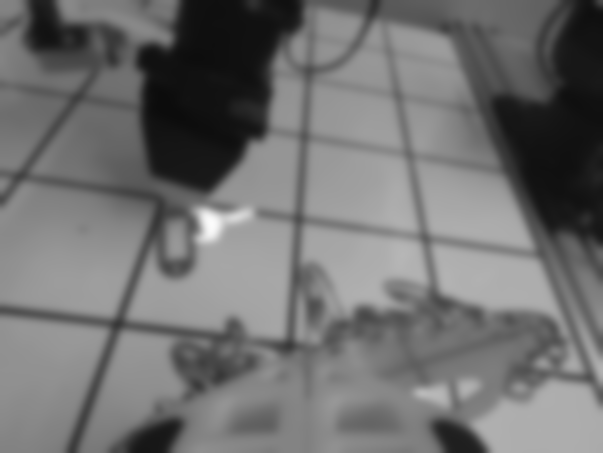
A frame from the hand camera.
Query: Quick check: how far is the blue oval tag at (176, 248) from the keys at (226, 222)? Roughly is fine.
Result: 41mm
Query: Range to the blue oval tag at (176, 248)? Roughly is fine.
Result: 266mm
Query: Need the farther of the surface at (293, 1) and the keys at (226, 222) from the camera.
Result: the keys at (226, 222)
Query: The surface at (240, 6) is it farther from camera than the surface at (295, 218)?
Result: nope
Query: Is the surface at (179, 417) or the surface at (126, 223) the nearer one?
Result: the surface at (179, 417)
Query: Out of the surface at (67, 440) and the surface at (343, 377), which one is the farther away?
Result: the surface at (67, 440)
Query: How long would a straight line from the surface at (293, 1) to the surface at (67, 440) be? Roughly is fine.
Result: 240mm
